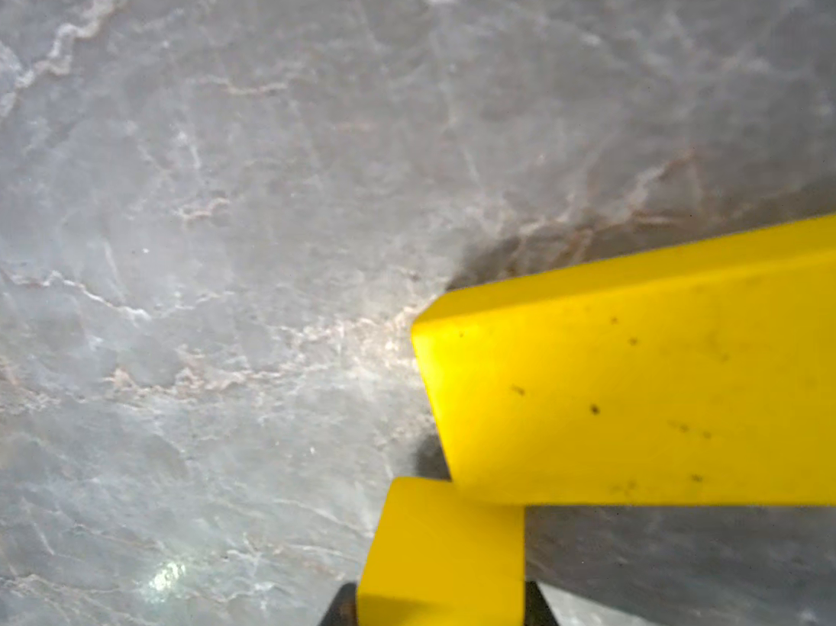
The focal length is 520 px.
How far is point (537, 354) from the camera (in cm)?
6.9
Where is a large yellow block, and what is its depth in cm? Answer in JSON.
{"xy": [686, 370], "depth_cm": 6.3}
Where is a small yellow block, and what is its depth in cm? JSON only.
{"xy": [444, 537], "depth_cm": 8.7}
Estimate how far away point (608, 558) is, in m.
0.095
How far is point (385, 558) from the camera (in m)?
0.085
